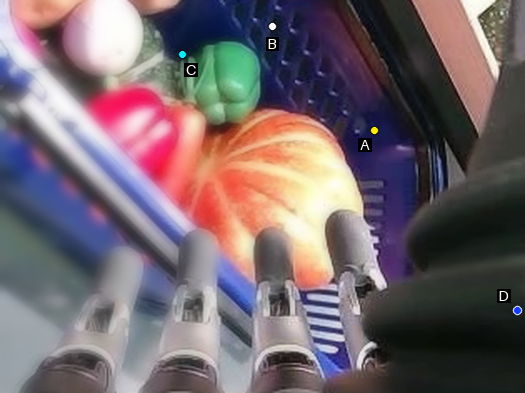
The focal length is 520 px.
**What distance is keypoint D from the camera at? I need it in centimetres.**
4.9 centimetres

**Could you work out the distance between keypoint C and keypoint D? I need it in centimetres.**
52.3 centimetres

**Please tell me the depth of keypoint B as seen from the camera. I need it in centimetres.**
49.2 centimetres

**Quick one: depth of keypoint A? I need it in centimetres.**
55.6 centimetres

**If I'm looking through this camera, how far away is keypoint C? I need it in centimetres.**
53.6 centimetres

